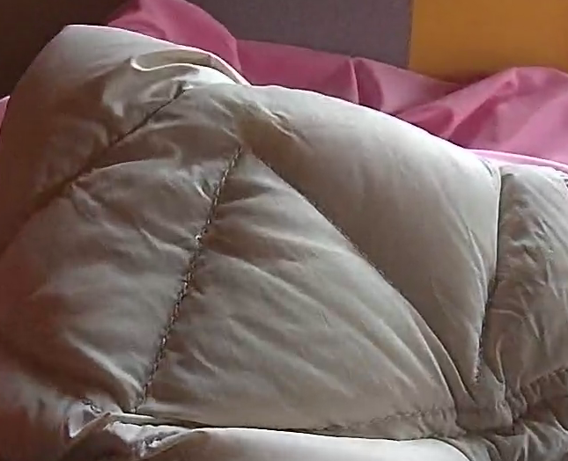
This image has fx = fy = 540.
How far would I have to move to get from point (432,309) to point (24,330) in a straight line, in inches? 3.4 in.
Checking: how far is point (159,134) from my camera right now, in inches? 4.6 in.
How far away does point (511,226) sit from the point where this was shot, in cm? 12.7 cm.
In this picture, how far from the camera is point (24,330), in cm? 10.1 cm.
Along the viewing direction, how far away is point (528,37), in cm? 80.6 cm.
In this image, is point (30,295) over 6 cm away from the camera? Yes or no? Yes.
